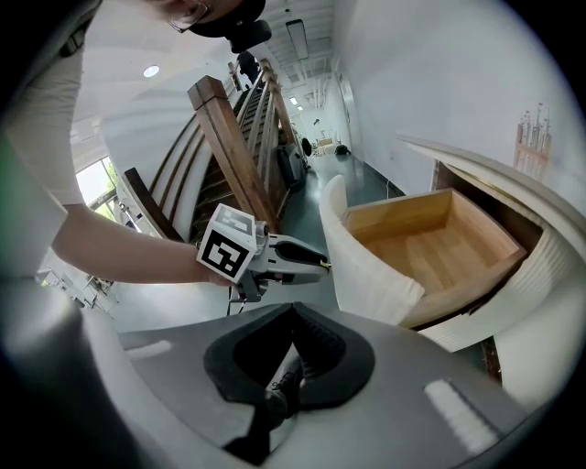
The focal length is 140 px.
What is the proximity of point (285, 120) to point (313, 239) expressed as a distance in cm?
231.3

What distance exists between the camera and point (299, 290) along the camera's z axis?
944mm

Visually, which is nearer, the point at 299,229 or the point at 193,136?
the point at 299,229

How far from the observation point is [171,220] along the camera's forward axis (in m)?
1.48

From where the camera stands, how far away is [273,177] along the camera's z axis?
5.324ft

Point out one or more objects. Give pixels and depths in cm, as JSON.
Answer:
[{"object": "brown wooden railing", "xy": [230, 138], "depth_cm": 65.6}]

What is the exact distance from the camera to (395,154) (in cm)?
113.6

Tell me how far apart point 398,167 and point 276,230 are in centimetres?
138.0

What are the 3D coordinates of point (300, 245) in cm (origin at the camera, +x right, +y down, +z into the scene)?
(1.3, 2.0, 24.7)

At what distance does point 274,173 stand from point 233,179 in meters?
0.96

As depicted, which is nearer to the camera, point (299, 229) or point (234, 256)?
point (234, 256)

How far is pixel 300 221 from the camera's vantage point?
157.8 centimetres

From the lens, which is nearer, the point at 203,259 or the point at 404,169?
the point at 203,259

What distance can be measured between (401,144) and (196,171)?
2757mm

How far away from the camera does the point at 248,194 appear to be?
0.89 metres

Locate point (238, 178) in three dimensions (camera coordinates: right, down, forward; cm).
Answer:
(-35.2, -36.4, 81.5)

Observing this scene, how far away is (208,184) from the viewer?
2005mm

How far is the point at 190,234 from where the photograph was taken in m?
1.70
